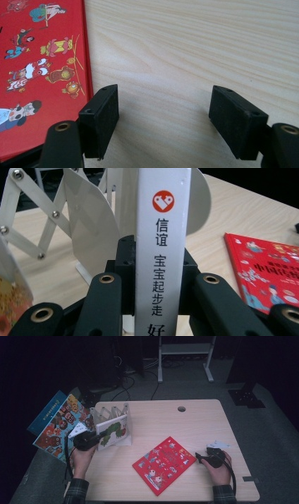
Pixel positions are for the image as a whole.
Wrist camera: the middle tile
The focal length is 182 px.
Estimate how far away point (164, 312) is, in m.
0.075
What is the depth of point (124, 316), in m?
0.224
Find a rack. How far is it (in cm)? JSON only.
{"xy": [80, 221], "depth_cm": 20.7}
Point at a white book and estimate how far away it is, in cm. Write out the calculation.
Position in the image: (163, 247)
Opposite edges: (136, 251), (184, 253)
Size in the image = sqrt((184 - 136)^2 + (253 - 251)^2) = 48 px
Physical size: about 1.8 cm
Depth = focal length * physical size / size in the image = 182 * 1.8 / 48 = 6.8 cm
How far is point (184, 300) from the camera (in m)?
0.080
